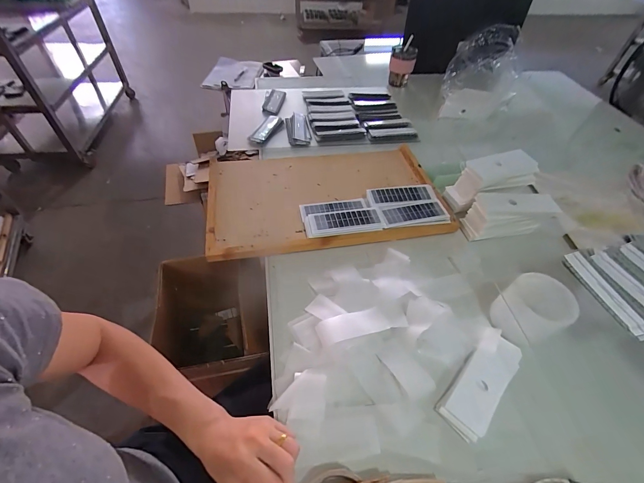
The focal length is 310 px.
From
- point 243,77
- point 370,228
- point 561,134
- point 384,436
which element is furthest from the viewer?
point 243,77

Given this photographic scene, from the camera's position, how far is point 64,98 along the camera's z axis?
2136 millimetres

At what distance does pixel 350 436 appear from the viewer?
0.40 meters

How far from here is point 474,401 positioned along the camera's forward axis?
0.43 m

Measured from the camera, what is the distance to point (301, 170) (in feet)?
2.46

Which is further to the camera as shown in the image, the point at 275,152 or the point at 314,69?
the point at 314,69

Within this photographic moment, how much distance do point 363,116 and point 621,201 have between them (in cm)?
69.0

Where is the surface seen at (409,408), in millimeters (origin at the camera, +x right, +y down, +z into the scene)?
(119, 228, 422)

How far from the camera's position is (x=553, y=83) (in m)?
1.16

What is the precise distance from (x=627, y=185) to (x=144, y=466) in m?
1.19

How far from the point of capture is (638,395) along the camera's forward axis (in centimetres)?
48.8

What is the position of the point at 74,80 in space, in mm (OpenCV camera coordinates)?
(-1729, -1123, 2164)

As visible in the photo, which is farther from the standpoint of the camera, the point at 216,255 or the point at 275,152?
the point at 275,152

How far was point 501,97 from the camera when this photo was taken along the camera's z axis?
3.412ft

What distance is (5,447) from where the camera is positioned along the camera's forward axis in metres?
0.19

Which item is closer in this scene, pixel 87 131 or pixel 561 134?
pixel 561 134

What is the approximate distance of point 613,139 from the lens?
3.273 ft

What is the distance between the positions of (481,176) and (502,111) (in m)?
0.60

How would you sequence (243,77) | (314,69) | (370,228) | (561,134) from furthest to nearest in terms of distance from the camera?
(314,69), (243,77), (561,134), (370,228)

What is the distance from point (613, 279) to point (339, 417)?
1.530 ft

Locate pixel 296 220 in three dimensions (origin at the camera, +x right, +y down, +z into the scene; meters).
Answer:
(-0.054, -0.043, 0.634)

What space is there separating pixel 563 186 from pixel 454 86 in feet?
1.77

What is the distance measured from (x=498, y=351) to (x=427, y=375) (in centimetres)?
11.6
